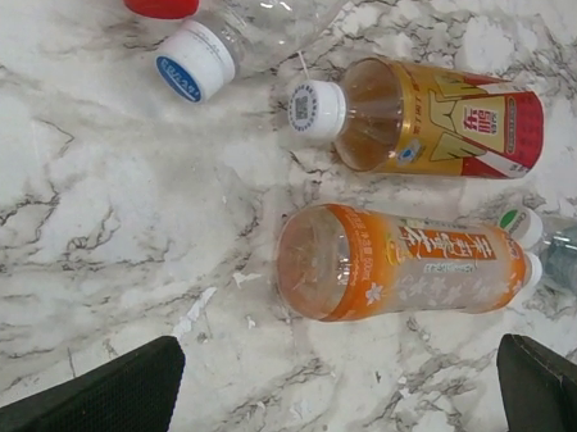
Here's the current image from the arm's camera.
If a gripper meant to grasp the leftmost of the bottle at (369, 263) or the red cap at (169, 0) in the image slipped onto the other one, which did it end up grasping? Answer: The bottle
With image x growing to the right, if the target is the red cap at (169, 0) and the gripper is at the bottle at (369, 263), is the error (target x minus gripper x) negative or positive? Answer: Negative
